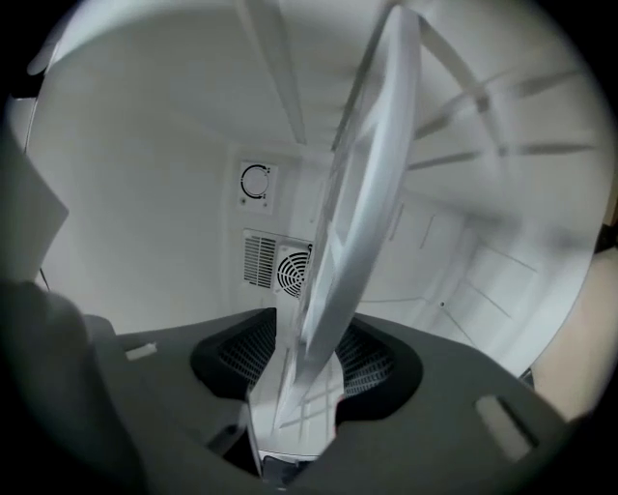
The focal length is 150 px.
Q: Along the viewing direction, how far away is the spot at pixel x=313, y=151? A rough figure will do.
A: 7 in
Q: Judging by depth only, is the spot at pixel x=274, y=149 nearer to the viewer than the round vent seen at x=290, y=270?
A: yes
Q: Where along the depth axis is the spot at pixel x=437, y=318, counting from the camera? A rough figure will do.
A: 8 in
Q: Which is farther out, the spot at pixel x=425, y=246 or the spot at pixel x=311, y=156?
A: the spot at pixel x=425, y=246
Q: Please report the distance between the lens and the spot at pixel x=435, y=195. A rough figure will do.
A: 7 in
